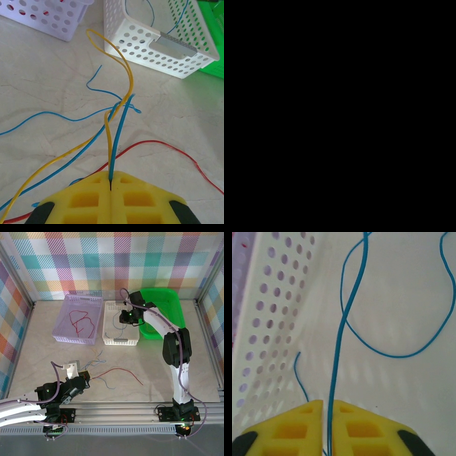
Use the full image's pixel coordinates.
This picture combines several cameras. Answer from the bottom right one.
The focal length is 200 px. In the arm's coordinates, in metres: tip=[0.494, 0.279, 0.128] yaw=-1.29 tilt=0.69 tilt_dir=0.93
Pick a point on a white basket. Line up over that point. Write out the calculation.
White basket: pixel (274, 314)
Spot straight below the gripper: (375, 379)
Error right in the picture ≈ -0.080 m
Error up in the picture ≈ 0.062 m
Picture right, in the arm's axes = (cos(yaw), sin(yaw)) = (cos(-1.29), sin(-1.29)) = (0.277, -0.961)
Picture up, in the arm's axes = (-sin(yaw), cos(yaw)) = (0.961, 0.277)
Move = error right × picture right + error up × picture up = -0.080 × (0.277, -0.961) + 0.062 × (0.961, 0.277) = (0.037, 0.094) m
Goal = tip + move = (0.494, 0.279) + (0.037, 0.094) = (0.531, 0.373) m
Length of the move = √(0.037² + 0.094²) = 0.101 m
Lined up before moving (within 0.02 m)? 0.101 ≥ 0.02, so no
